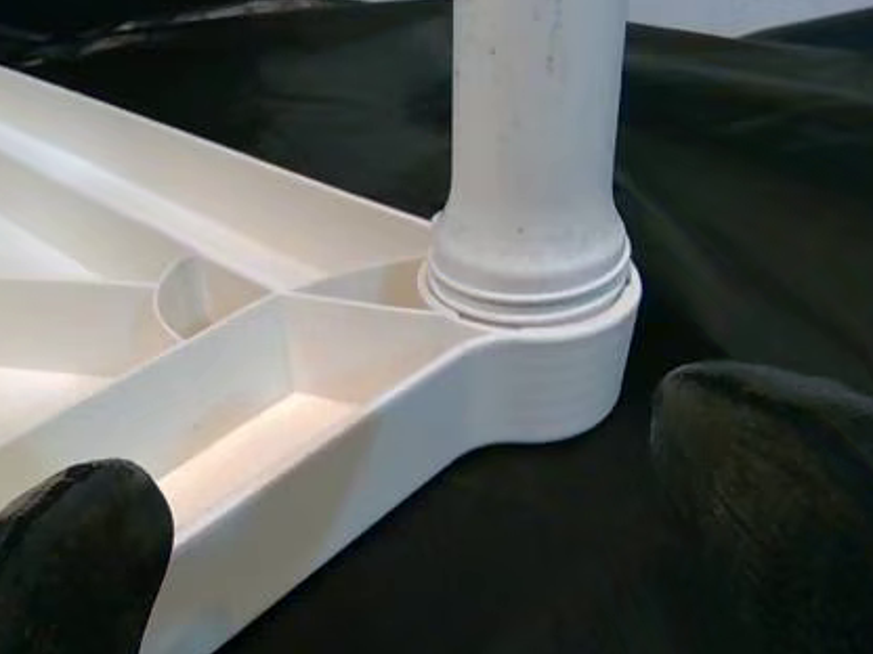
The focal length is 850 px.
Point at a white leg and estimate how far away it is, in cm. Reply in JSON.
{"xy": [529, 252], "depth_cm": 18.2}
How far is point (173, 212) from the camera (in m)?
0.304
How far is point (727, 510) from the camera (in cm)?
8.5
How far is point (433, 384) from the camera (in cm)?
17.7
